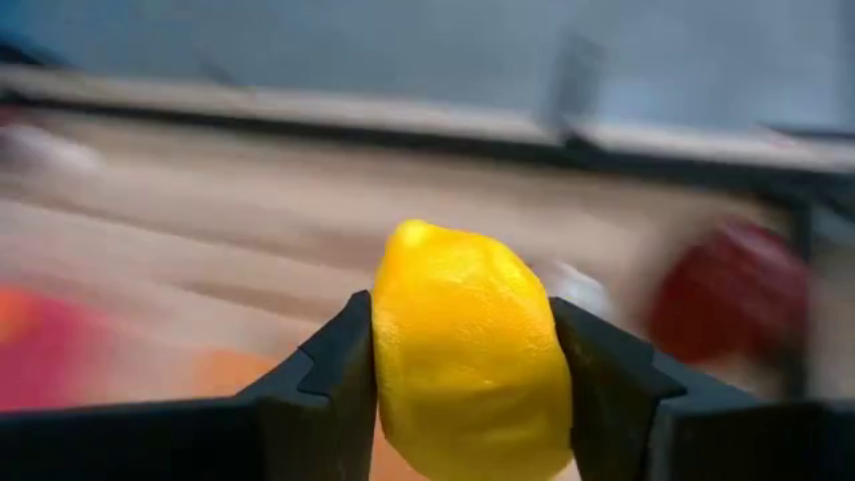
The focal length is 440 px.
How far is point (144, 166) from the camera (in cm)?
39.8
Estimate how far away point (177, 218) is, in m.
0.374
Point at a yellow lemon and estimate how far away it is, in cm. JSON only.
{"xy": [473, 373], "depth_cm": 8.2}
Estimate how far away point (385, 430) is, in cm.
8.6
